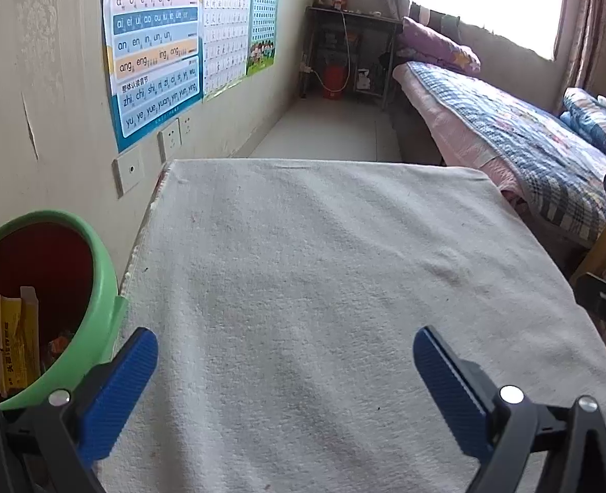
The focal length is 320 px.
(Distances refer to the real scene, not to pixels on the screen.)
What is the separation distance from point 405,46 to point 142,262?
7.487 ft

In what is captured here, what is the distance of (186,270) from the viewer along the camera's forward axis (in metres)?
0.273

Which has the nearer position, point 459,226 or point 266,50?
point 459,226

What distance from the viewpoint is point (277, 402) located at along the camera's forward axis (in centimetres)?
19.8

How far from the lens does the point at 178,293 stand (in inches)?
9.96

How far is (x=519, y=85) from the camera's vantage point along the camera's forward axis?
2021 millimetres

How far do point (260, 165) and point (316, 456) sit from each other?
14.54 inches

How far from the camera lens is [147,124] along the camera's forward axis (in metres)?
0.616

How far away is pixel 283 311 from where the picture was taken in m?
0.257

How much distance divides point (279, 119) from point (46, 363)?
1.798 meters

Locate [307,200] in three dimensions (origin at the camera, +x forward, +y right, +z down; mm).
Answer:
(379, 5, -55)

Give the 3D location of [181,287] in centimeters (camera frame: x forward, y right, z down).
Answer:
(25.9, -10.6, 3.6)

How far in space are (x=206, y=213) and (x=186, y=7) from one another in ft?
2.094

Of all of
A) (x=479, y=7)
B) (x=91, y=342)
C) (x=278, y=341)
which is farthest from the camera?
(x=479, y=7)

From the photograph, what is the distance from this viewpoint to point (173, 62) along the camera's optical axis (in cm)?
63.0

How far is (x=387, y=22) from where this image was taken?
6.343ft

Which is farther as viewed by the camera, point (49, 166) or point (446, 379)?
point (49, 166)

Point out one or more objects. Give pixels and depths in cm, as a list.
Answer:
- table (315, 278): 28.9 cm
- dark shelf (356, 47): 211.1 cm
